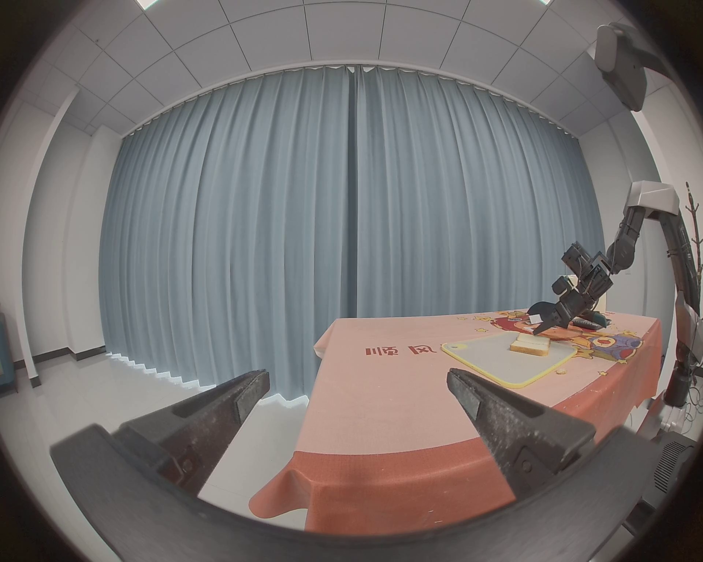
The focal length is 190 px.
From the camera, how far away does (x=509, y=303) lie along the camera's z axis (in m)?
1.196

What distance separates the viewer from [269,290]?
47.66 inches

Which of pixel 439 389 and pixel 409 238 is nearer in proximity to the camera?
pixel 439 389

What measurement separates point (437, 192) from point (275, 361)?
163.2 cm

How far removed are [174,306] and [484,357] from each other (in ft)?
6.084

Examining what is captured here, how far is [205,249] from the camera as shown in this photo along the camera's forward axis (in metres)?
1.168

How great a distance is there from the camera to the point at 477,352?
1.059ft

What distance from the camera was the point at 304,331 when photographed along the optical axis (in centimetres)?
118.6

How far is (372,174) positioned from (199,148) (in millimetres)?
1495

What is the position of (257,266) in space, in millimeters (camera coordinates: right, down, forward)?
(-612, -88, 1186)

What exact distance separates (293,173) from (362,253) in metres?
0.734

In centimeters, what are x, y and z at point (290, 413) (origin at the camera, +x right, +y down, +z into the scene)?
(-39.8, 88.8, 107.1)

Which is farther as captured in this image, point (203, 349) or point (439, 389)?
point (203, 349)

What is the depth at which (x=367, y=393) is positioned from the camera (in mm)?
228

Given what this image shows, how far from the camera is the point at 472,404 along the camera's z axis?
6.8 cm

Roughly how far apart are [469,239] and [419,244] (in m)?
0.387

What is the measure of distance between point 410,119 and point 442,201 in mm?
719

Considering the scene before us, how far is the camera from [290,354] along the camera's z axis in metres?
1.193

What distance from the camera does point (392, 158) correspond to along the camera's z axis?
1.174 metres

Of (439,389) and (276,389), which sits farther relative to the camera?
(276,389)

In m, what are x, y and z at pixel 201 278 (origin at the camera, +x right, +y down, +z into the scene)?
(-1.087, -0.009, 1.172)
